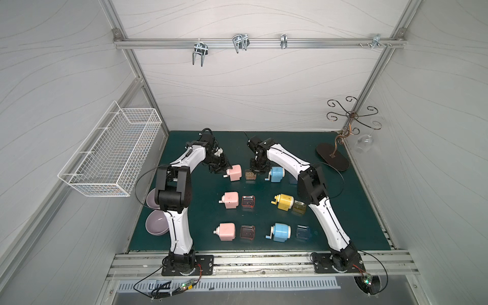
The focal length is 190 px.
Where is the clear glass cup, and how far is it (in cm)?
(363, 142), 89.5 cm
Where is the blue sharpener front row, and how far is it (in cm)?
(280, 232), 75.9 cm
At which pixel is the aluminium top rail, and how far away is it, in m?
(366, 42), 0.811 m
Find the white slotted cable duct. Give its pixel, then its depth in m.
(287, 284), 0.712 m
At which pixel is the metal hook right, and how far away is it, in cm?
(376, 41), 78.0 cm
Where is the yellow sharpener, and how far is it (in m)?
(285, 202), 0.852 m
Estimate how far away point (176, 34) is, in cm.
82.1
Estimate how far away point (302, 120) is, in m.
1.20
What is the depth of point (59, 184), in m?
0.54
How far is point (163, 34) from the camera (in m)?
0.81
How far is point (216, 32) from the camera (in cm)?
80.3
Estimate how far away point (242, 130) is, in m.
1.25
